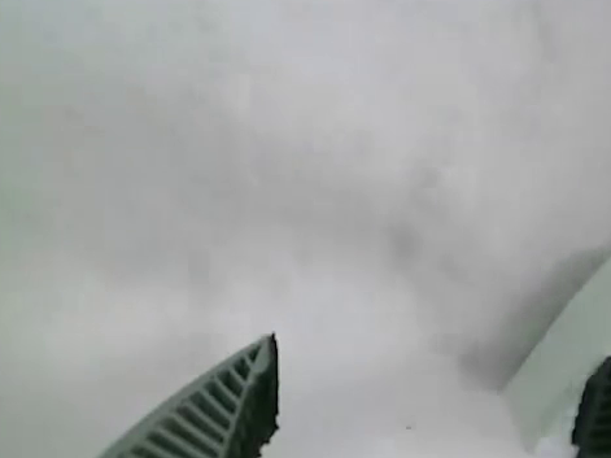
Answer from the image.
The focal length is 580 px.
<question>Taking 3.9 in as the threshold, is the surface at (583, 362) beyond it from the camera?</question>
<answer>yep</answer>
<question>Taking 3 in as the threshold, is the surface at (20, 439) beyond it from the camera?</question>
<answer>yep</answer>
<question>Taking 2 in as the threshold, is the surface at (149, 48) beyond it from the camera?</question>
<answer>yep</answer>
